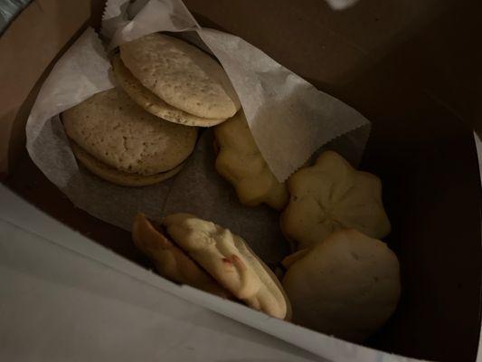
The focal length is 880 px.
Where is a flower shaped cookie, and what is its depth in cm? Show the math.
Location: (333, 202)
Opposite edges: (283, 211), (381, 196)
Apparent size = √((381 − 283)² + (211 − 196)²) = 99 px
Actual size ≈ 5.0 cm
Distance = focal length × actual size / apparent size = 880 × 5.0 / 99 = 44.4 cm
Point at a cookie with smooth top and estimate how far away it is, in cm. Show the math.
Location: (127, 135)
Opposite edges: (63, 113), (188, 155)
Apparent size = √((188 − 63)² + (155 − 113)²) = 132 px
Actual size ≈ 6.2 cm
Distance = focal length × actual size / apparent size = 880 × 6.2 / 132 = 41.3 cm
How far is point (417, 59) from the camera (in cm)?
42.9
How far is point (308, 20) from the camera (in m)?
0.424
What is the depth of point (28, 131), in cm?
39.8
